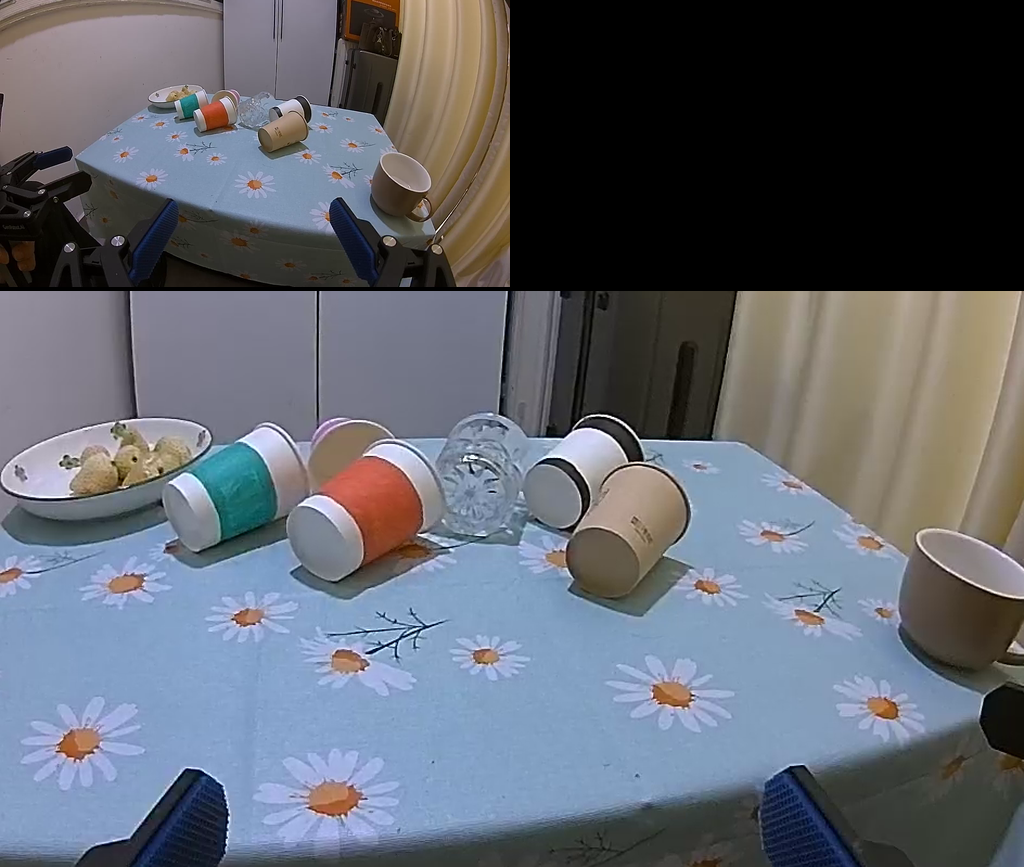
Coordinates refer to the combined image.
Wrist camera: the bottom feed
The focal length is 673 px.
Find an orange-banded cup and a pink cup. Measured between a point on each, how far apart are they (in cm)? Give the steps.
Orange-banded cup: pixel (366, 525), depth ≈ 40.9 cm
Pink cup: pixel (347, 442), depth ≈ 48.4 cm
Difference in the image plane ≈ 7.6 cm
Depth difference = 48.4 - 40.9 = 7.5 cm
Total distance = √(difference in the image plane² + depth difference²) = √(7.6² + 7.5²) = 10.7 cm
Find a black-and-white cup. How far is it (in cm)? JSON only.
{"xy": [583, 473], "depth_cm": 49.6}
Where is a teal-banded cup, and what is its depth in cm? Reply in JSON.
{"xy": [230, 500], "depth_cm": 43.1}
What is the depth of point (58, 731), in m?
0.276
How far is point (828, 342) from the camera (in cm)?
113.5
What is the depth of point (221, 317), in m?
1.511
